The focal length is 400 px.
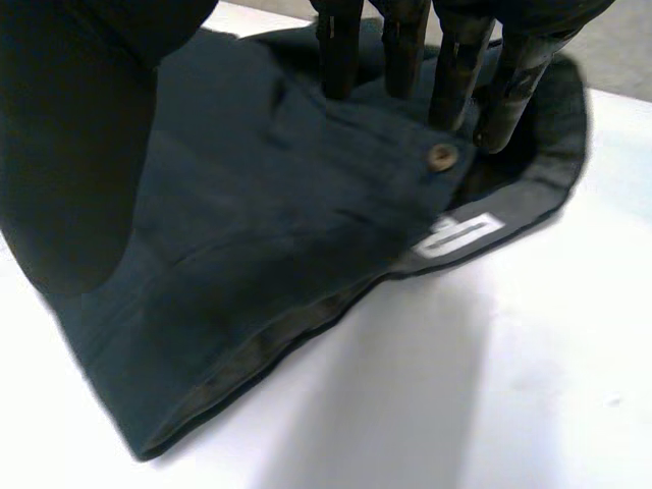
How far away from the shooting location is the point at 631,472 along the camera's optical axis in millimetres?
165

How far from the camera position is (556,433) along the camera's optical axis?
0.571 ft

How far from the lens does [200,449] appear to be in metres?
0.159

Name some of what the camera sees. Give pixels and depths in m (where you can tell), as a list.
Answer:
- waistband [555, 152]
- white label [458, 234]: 0.265 m
- button [441, 156]

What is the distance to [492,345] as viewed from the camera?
20.7 centimetres

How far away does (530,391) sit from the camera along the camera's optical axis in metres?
0.189

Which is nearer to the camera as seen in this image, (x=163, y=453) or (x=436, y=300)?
(x=163, y=453)

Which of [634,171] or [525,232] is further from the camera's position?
[634,171]

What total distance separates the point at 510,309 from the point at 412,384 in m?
0.082

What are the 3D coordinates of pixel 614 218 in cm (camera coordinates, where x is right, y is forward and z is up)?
(22.9, 31.2, 1.8)

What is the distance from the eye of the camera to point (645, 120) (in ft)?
1.669

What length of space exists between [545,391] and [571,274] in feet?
0.322

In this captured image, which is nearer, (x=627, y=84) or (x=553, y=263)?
(x=553, y=263)

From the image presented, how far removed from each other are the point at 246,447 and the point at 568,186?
281 millimetres

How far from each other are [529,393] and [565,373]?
2.6 centimetres

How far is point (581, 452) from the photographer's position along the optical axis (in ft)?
0.553

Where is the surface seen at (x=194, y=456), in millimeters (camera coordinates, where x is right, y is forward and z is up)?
(-51, 157, -85)

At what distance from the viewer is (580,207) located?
1.045ft
